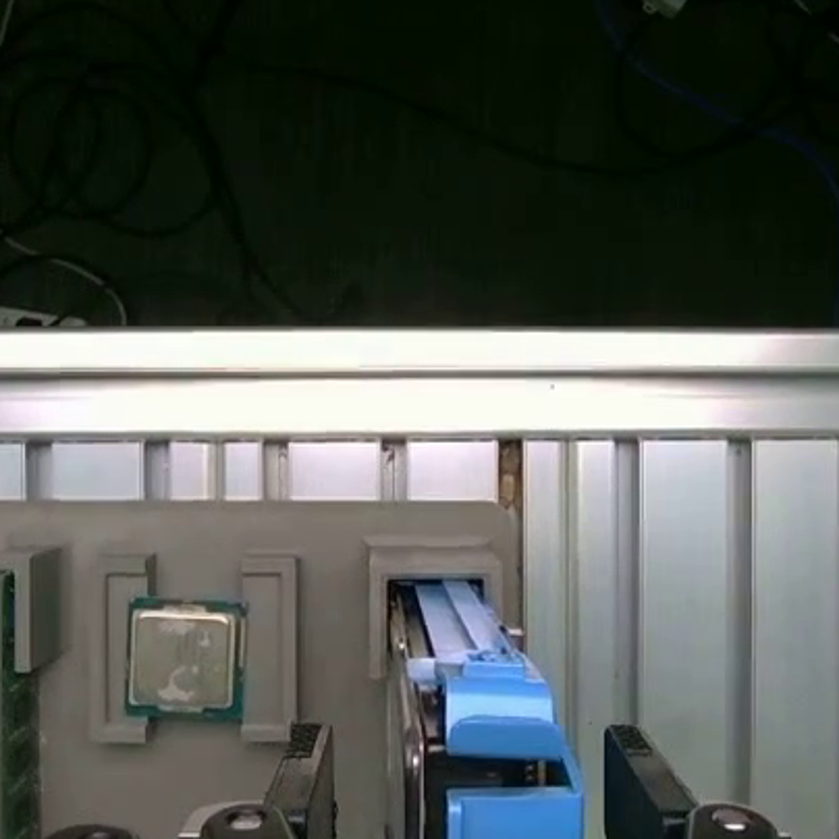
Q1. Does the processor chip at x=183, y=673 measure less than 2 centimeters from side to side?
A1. No

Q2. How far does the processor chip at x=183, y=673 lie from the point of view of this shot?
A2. I'd say 10.1 inches.

